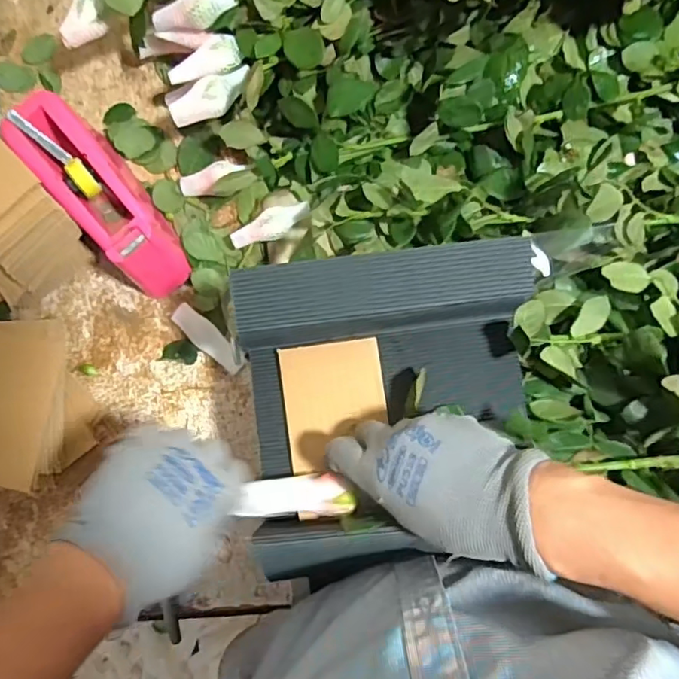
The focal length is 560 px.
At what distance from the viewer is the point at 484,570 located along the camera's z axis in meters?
0.39

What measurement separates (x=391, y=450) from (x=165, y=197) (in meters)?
0.39

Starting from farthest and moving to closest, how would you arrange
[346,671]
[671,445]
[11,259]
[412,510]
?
[11,259], [671,445], [412,510], [346,671]

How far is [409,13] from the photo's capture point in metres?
0.54

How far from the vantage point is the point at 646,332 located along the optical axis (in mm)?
415

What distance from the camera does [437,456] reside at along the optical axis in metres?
0.35

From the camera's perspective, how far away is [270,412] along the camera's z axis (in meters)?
0.45

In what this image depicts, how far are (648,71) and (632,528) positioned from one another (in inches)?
19.30

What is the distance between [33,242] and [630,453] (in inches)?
21.11

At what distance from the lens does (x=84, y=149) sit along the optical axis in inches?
20.21

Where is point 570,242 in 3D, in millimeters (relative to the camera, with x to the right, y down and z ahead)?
(179, -75, 474)

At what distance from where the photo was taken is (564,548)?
31.3 cm

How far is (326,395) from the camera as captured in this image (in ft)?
1.48

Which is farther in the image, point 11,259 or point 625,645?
point 11,259

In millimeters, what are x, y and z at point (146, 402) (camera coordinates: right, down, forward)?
(-206, 67, 573)

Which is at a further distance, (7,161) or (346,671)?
(7,161)

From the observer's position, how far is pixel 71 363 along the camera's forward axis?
0.57 m

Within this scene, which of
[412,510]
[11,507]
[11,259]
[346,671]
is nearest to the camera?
[346,671]

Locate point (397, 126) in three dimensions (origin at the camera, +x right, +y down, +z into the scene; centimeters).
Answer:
(5.5, -21.7, 59.8)

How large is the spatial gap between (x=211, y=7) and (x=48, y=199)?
0.747 feet

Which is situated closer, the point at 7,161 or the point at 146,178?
the point at 7,161

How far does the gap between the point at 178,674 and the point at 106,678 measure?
163 mm

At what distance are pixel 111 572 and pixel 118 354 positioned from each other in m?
0.33
